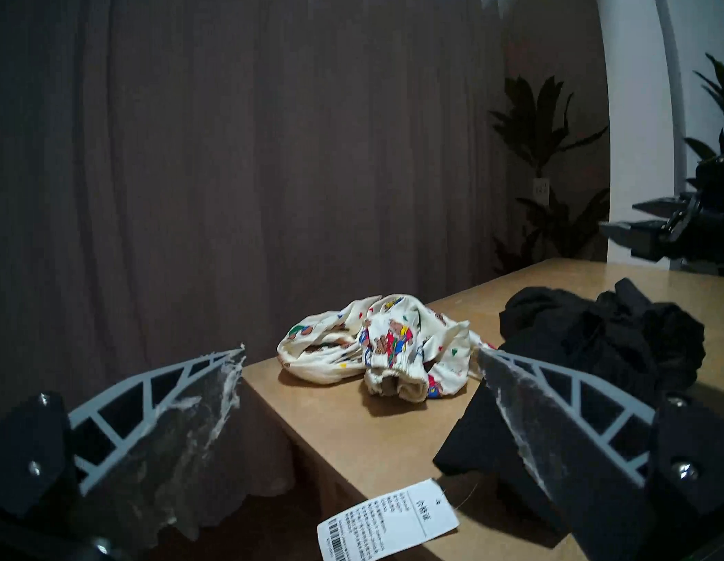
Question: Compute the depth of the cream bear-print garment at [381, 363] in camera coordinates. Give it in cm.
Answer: ~36.7 cm

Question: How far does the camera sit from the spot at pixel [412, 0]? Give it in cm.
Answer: ~124.5 cm

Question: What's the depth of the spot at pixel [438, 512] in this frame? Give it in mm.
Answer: ~243 mm

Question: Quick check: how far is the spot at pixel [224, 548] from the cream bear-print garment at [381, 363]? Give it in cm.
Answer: ~101.9 cm

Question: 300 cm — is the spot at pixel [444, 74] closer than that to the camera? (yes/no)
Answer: Yes

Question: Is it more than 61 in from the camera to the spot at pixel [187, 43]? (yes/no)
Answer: No

